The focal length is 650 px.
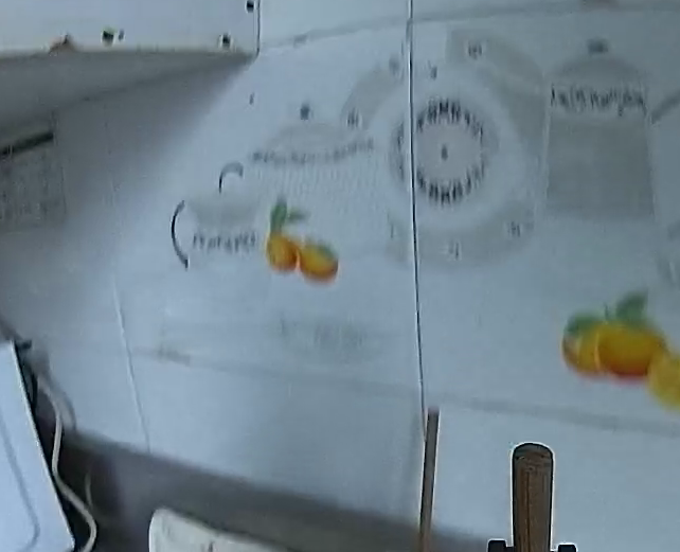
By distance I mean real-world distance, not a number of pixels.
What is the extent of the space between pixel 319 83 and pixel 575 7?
177 millimetres

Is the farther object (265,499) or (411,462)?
(265,499)

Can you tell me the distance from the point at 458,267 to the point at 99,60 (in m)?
0.268

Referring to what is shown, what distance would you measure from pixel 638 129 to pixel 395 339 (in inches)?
8.31

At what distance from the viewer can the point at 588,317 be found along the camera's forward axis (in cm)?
36.3

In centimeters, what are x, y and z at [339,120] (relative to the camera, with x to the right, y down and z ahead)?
(-0.4, -10.4, 43.4)

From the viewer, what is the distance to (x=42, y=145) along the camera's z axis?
647mm

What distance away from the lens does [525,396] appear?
0.397 metres

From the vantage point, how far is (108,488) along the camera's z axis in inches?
27.69

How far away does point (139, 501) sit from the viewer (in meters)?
0.668

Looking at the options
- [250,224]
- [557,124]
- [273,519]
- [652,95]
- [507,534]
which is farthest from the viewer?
[273,519]

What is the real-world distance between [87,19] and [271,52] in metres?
0.152

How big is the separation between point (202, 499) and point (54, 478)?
210mm

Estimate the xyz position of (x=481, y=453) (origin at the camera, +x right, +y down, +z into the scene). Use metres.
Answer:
(0.095, 0.121, 0.425)

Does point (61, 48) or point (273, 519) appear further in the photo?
point (273, 519)

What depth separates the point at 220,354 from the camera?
0.548 m

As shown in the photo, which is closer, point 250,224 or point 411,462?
point 411,462

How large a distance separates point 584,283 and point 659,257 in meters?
0.048

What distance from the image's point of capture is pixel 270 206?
481 millimetres

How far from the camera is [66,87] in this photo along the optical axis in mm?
462

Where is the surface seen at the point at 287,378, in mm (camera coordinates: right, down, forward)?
(-42, 79, 510)

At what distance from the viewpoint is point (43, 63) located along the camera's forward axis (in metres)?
0.338

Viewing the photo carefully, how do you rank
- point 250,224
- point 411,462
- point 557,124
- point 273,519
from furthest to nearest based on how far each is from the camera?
point 273,519 → point 250,224 → point 411,462 → point 557,124
